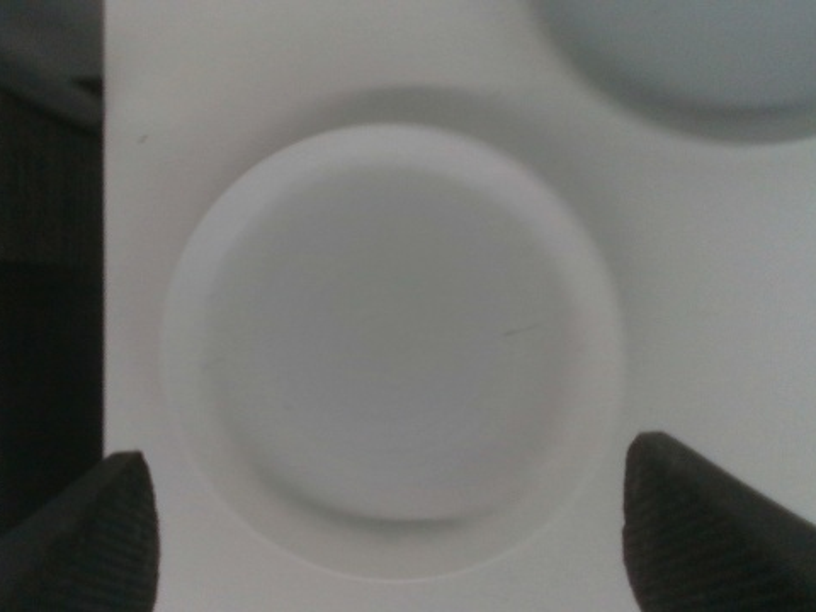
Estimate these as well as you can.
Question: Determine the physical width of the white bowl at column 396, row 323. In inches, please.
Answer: 7.7

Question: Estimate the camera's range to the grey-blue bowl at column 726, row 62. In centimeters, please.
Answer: 32.3

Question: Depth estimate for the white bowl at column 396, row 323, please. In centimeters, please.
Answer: 33.2

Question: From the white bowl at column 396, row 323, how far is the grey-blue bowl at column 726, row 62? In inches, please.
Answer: 6.9

